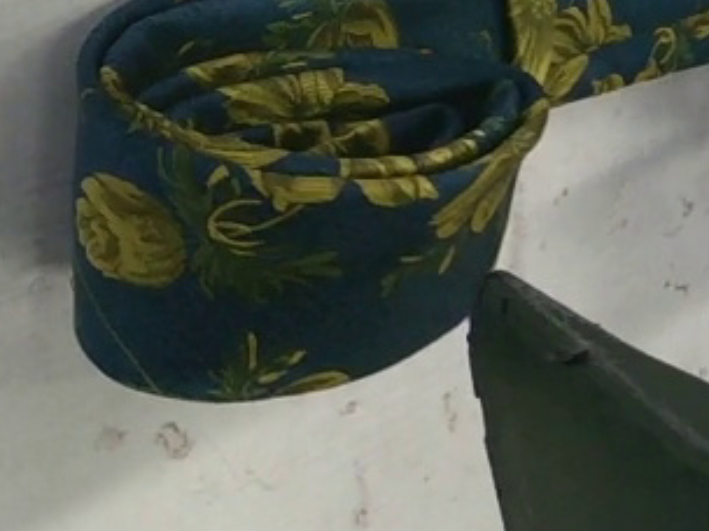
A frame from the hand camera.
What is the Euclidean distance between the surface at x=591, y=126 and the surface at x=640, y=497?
20.9 cm
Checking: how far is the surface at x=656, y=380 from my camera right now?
10.3 cm
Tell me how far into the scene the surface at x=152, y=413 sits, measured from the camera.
22.0 cm
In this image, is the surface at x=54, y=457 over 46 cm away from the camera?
no
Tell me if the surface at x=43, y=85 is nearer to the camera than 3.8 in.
no
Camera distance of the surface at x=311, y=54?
19.5 cm
